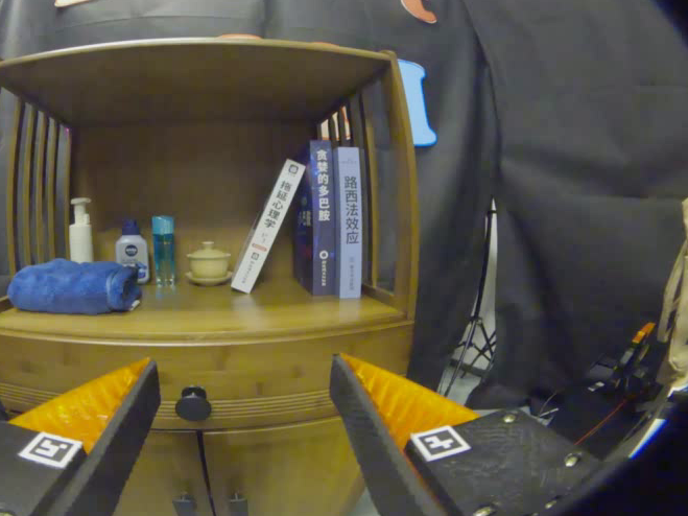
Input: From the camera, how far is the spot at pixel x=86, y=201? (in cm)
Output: About 46.9 cm
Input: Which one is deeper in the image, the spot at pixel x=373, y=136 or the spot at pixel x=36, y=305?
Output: The spot at pixel x=373, y=136
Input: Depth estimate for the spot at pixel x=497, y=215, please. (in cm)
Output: About 113.1 cm
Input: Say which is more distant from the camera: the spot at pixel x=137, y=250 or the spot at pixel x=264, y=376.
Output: The spot at pixel x=137, y=250
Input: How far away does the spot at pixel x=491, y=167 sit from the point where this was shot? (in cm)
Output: About 106.1 cm
